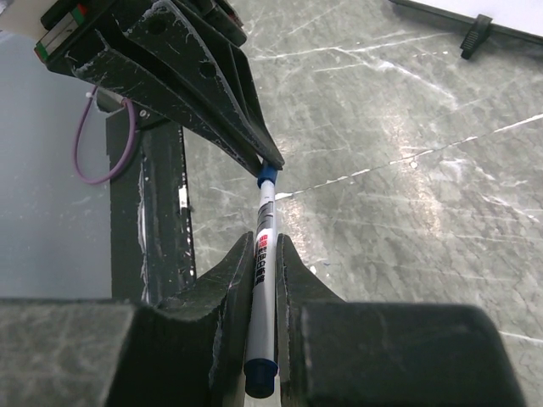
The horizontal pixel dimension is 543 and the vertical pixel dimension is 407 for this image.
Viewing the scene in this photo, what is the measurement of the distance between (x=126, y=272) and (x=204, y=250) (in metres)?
0.110

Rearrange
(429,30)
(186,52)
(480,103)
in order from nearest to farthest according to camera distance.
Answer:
(186,52) < (480,103) < (429,30)

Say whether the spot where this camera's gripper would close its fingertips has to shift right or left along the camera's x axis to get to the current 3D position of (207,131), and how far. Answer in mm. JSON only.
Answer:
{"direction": "left", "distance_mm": 34}

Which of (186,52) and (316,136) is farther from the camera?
(316,136)

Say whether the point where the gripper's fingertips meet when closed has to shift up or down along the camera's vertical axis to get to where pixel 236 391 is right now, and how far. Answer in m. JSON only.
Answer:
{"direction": "down", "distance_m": 0.033}

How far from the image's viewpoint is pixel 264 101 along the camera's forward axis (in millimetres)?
410

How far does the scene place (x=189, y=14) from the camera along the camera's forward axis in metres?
0.153

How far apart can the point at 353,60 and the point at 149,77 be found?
29.0 centimetres

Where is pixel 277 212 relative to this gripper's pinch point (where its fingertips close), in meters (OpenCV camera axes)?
(0.005, -0.007, 0.213)

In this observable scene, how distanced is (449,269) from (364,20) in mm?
295

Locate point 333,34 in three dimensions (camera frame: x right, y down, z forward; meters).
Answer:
(0.067, -0.202, 0.401)

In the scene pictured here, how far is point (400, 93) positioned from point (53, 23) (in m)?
0.311

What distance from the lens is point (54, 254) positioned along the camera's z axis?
46.2 cm

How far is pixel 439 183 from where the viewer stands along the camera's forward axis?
31.2 centimetres

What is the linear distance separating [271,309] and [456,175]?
10.48 inches

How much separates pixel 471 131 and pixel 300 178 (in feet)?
0.563

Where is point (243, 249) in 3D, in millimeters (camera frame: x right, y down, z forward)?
(-13, 18, 124)

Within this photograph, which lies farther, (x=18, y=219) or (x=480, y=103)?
(x=18, y=219)

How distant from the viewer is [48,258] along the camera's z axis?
46.5 cm

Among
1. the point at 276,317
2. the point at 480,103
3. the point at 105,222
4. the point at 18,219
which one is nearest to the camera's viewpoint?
the point at 276,317

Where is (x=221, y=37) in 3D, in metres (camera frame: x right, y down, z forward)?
(-0.031, -0.091, 0.185)

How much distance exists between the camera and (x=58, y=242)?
46.6cm

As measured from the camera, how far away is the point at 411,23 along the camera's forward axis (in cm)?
36.8

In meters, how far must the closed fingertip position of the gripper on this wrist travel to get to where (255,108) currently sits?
0.105

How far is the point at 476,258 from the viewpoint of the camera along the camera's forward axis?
0.285 meters

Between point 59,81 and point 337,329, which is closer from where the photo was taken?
point 337,329

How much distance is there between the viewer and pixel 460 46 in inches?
13.43
